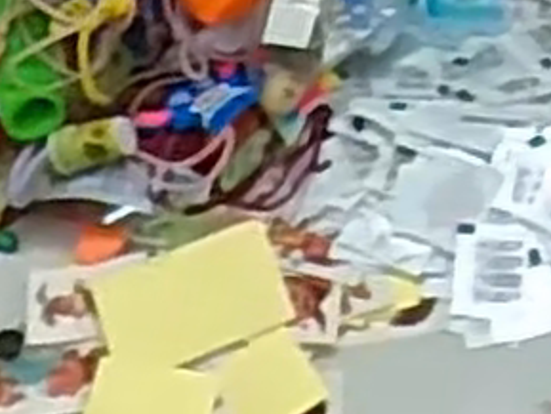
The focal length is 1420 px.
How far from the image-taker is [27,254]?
1.665ft

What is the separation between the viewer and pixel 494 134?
18.96 inches

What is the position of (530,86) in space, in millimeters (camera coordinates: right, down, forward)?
(89, -42, 491)

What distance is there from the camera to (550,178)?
0.472 m

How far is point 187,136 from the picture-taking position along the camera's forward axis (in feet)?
1.652

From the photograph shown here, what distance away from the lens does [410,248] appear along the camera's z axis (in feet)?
1.546

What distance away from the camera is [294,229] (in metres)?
0.486

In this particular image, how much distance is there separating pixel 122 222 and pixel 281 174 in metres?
0.058

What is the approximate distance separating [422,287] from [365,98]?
76 millimetres

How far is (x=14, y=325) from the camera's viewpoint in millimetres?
492

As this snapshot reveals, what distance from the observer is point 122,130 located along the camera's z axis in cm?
50.2

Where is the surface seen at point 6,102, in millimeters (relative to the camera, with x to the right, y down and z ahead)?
(-91, -36, 501)

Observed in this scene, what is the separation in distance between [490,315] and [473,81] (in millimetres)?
89

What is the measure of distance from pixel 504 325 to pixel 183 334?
0.105 m

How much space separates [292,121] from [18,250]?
10.6cm

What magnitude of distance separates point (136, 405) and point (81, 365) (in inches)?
1.01

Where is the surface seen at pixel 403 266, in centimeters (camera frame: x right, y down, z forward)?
(4.3, 2.0, 47.1)

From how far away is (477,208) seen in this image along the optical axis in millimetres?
471
